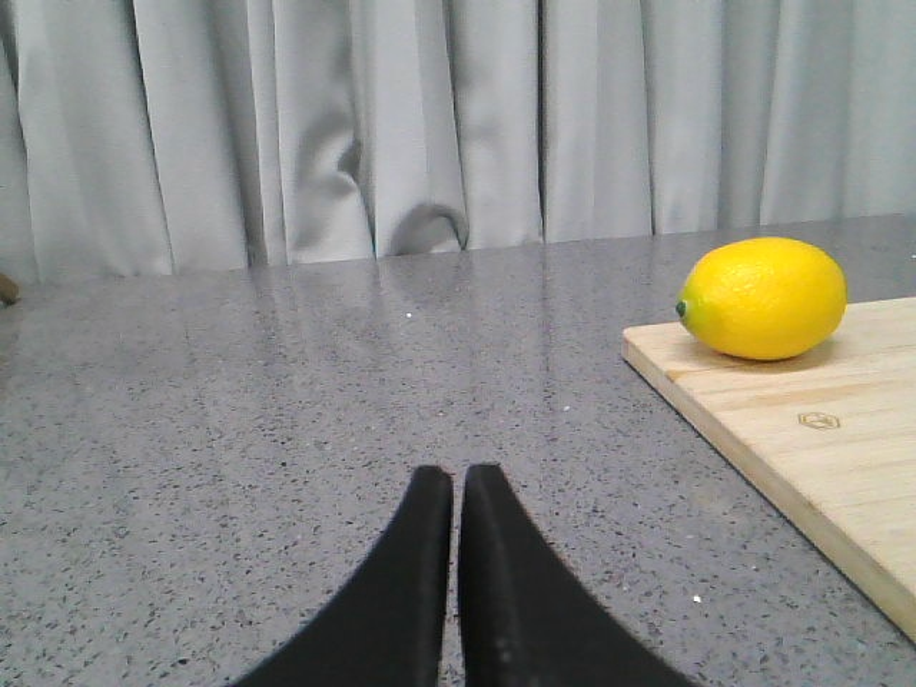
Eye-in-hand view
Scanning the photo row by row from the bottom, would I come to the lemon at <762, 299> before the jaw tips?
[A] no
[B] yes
[A] no
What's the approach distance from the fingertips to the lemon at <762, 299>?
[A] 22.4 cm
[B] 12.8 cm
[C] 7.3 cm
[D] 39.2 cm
[A] 22.4 cm
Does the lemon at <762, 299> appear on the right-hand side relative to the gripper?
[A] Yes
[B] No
[A] Yes
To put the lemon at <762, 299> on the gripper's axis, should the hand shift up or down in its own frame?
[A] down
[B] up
[A] down
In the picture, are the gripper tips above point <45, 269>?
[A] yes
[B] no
[B] no
